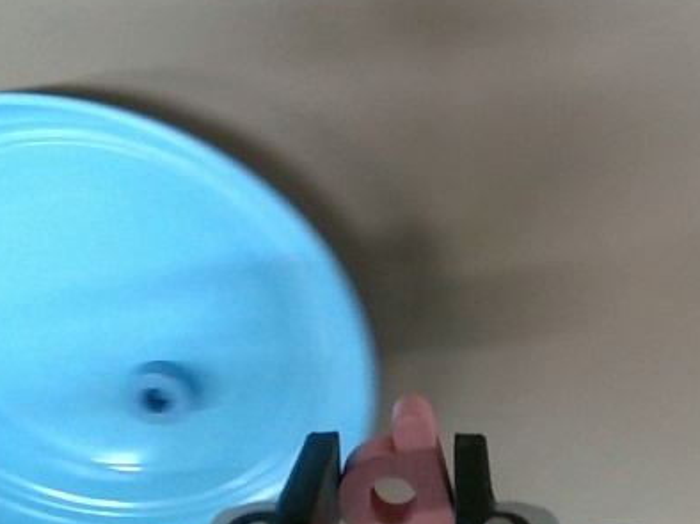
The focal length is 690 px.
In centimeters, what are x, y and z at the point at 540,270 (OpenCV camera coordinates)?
(6.8, 0.3, 24.0)

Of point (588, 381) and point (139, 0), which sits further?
point (588, 381)

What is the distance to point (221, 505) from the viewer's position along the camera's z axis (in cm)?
28.3

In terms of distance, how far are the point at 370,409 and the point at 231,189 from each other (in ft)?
0.29

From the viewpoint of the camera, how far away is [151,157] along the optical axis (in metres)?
0.22

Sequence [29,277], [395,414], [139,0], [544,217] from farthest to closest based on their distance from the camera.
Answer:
[29,277] → [544,217] → [139,0] → [395,414]

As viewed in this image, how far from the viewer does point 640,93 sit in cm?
20.9

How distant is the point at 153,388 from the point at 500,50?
172 millimetres

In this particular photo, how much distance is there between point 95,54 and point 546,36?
0.457ft

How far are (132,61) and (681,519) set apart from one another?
281mm

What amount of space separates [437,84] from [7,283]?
0.16 meters

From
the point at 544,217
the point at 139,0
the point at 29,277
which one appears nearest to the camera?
the point at 139,0

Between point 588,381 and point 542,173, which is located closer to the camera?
point 542,173

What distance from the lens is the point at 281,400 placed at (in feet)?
0.86

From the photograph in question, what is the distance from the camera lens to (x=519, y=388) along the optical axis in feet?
0.86

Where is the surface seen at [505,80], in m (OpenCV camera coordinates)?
(0.049, -0.057, 0.211)

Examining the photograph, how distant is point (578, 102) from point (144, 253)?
0.501ft

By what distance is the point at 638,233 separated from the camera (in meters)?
0.23

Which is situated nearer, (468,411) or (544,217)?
(544,217)

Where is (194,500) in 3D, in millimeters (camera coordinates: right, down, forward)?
(-60, 93, 286)

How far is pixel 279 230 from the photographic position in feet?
0.73

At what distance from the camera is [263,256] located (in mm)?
236

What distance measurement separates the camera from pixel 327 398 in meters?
0.25
